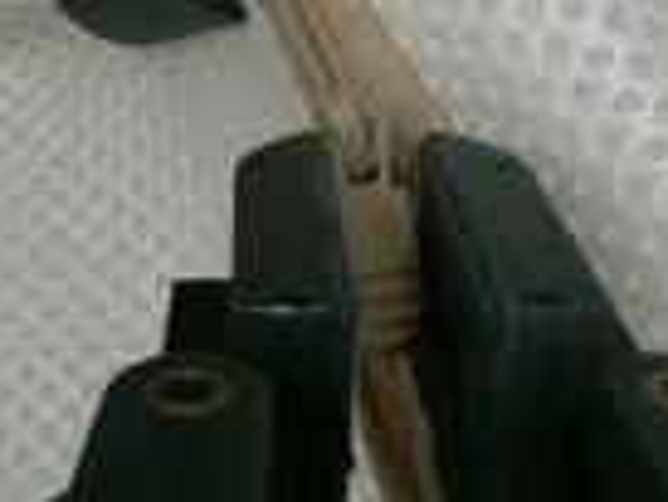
Can you tell if the surface at (475, 85) is more than 50 mm away from the camera?
(A) Yes
(B) No
A
When you look at this picture and think about how far things are from the camera, which would you say is nearer, the surface at (280, 406) or the surface at (636, 80)?
(A) the surface at (280, 406)
(B) the surface at (636, 80)
A
Based on this photo, what's the distance between the surface at (416, 104) and the surface at (636, 80)?
(A) 17 mm
(B) 53 mm
(C) 30 mm
C
Check which of the surface at (475, 26) and the surface at (309, 280) is farther from the camera.
(A) the surface at (309, 280)
(B) the surface at (475, 26)
B
Find the distance between the surface at (416, 104) and the camera.
(A) 69 mm
(B) 140 mm
(C) 99 mm
C
